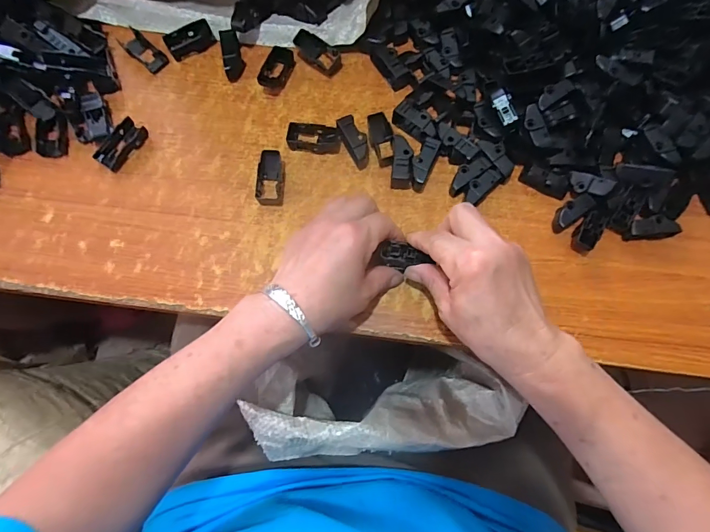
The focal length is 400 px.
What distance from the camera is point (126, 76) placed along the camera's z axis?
0.432 m

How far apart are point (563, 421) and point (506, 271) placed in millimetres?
105

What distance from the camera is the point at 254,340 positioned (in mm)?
279

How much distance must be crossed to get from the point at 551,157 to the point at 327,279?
25.6 cm

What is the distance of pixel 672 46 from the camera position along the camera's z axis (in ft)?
1.230

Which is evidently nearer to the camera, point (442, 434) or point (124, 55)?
point (442, 434)

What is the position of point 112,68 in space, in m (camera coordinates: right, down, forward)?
(-0.256, -0.208, 0.426)

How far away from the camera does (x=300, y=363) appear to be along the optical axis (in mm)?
435

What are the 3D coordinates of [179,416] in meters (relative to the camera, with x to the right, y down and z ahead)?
(-0.113, 0.097, 0.262)

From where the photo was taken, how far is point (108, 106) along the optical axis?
42.0cm

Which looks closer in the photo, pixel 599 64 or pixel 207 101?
pixel 599 64

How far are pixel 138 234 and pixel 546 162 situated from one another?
1.299 ft

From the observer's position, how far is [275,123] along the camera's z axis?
417 mm

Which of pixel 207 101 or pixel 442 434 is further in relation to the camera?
pixel 207 101

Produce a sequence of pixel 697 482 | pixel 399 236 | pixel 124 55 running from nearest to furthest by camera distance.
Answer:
pixel 697 482, pixel 399 236, pixel 124 55

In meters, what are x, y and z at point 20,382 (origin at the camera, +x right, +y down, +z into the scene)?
(-0.382, 0.133, 0.461)

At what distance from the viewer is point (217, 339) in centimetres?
28.5

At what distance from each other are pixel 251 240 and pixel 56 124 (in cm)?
23.8

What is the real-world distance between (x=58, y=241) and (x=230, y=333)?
23.0 cm

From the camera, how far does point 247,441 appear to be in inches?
15.68

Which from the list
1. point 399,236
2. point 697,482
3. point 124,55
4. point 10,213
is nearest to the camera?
point 697,482

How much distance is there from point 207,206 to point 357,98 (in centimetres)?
19.2

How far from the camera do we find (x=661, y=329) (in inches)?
14.20
